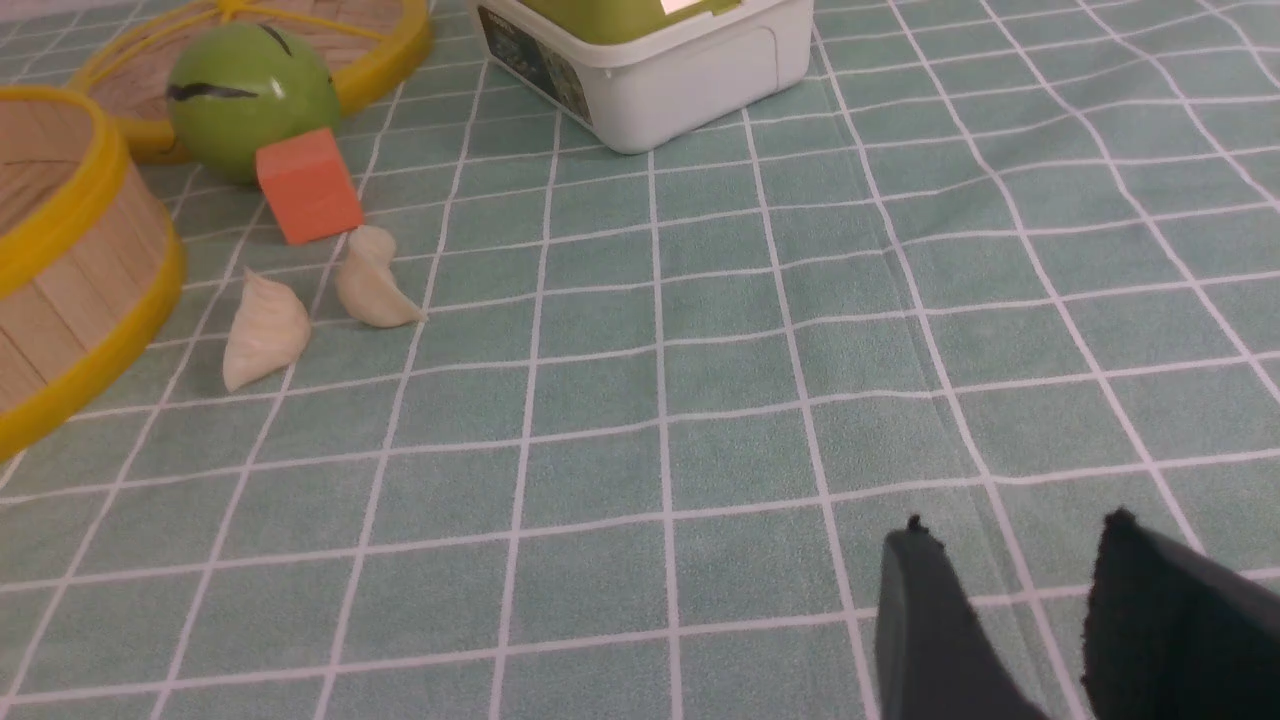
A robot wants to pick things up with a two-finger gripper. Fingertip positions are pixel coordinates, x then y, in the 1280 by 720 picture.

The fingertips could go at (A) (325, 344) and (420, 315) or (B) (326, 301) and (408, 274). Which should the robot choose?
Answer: B

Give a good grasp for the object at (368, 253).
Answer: [[316, 277], [448, 278]]

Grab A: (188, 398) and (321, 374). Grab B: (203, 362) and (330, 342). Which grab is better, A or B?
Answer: B

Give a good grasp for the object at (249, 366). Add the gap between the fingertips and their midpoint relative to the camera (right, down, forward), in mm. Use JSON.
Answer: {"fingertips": [[203, 354], [341, 328]], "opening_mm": 55, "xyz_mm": [-152, -14, 358]}

